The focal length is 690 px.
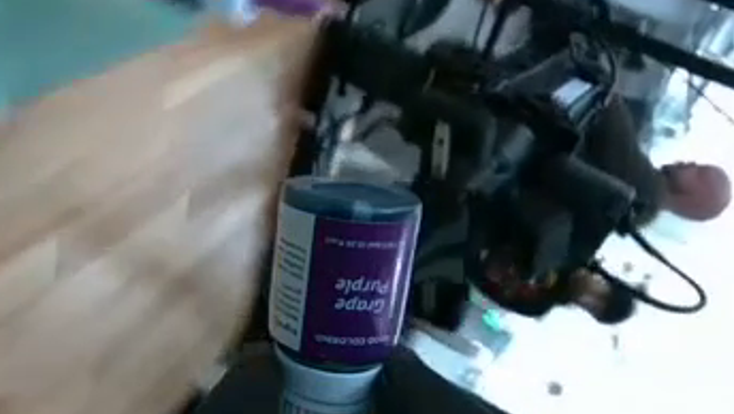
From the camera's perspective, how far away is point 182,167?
1.599 ft

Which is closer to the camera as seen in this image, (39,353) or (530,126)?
(39,353)

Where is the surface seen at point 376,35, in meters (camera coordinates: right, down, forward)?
(0.006, -0.154, 0.643)

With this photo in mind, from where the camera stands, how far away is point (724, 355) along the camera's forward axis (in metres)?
2.902

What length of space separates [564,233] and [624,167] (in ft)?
0.393

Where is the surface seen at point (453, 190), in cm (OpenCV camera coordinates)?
(5.7, -1.0, 48.8)

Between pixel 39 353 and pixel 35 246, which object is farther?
pixel 39 353

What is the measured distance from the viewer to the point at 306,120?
27.09 inches

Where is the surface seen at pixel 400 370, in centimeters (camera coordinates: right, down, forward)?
(0.4, 2.2, 9.4)

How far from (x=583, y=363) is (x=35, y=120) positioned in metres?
2.905

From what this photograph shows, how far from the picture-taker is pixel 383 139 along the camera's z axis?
0.708m

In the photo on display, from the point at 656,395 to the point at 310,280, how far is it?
3.080 m

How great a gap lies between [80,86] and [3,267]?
0.332 feet

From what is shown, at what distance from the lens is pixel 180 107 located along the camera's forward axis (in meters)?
0.447

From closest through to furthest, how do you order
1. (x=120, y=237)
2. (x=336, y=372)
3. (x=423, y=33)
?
(x=336, y=372) < (x=120, y=237) < (x=423, y=33)

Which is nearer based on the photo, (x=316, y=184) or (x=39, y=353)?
(x=316, y=184)

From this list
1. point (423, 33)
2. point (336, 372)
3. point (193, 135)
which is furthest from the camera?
point (423, 33)

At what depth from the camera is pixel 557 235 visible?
504mm

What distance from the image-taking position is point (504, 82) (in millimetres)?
598

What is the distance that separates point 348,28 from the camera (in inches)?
25.20

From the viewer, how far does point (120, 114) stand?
383 millimetres

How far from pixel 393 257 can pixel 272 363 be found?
22mm

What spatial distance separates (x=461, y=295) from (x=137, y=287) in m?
0.247
